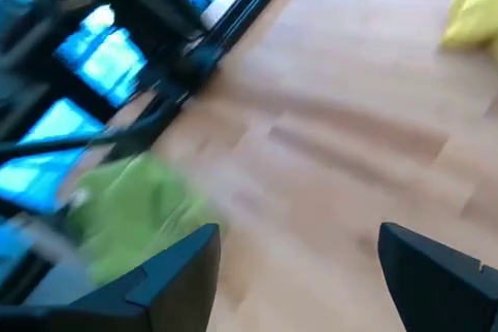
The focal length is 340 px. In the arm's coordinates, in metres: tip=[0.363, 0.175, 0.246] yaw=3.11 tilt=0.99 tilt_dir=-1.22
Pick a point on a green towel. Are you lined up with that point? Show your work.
Green towel: pixel (138, 209)
Where the gripper would land if it went straight down: (424, 325)
Gap right in the image ≈ -0.291 m
Gap up in the image ≈ 0.138 m
Image right, in the arm's axes = (cos(yaw), sin(yaw)) = (cos(3.11), sin(3.11)) = (-1.000, 0.032)
Image up, in the arm's axes = (-sin(yaw), cos(yaw)) = (-0.032, -1.000)
Move = gap right × image right + gap up × image up = -0.291 × (-1.000, 0.032) + 0.138 × (-0.032, -1.000) = (0.287, -0.147) m
New position = tip + move = (0.363, 0.175) + (0.287, -0.147) = (0.650, 0.028) m
Distance to move = √(0.287² + (-0.147)²) = 0.322 m
Lined up (within 0.02 m)? 0.322 ≥ 0.02, so no
